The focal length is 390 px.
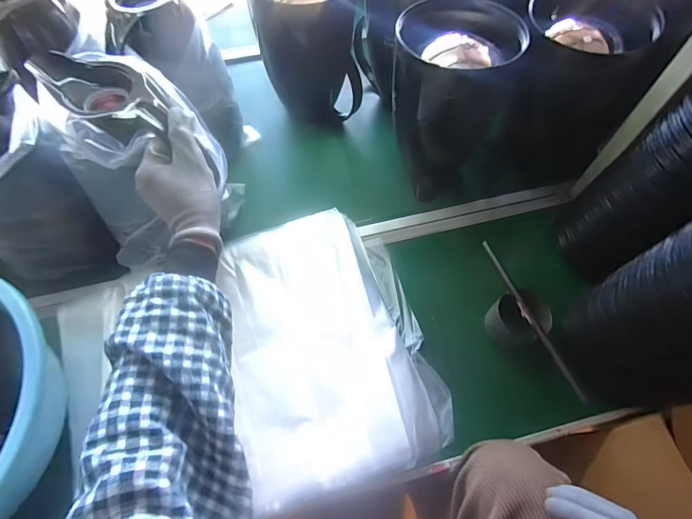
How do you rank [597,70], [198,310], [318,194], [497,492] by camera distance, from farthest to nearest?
[318,194] → [597,70] → [497,492] → [198,310]

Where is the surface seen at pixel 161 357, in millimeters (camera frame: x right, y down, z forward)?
(-146, 77, 306)

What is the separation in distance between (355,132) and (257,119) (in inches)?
8.12

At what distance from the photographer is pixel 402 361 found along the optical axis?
0.54 metres

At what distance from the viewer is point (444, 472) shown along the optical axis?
1.582 ft

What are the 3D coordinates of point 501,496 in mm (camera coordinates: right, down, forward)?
(161, 244, 397)

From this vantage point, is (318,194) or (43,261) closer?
(43,261)

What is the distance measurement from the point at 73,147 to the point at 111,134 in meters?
0.05

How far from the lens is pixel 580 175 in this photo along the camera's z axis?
65.0 centimetres

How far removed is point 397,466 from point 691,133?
0.50 meters

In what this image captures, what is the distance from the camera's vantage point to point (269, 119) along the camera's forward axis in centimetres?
78.3

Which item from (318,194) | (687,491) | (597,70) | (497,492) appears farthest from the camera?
(318,194)

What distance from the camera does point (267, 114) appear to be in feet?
2.60

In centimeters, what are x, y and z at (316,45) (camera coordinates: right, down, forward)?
(-4.7, -34.7, 62.9)

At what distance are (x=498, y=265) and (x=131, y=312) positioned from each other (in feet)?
1.50

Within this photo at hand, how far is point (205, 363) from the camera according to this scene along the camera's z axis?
319mm

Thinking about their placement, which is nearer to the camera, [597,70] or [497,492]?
[497,492]

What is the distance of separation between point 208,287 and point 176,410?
0.11 metres

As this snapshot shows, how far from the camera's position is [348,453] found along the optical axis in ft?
1.53

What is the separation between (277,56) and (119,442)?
590mm

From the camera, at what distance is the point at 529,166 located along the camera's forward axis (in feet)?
2.30

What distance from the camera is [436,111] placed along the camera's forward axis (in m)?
0.56

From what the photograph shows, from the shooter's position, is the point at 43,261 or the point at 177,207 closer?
the point at 177,207
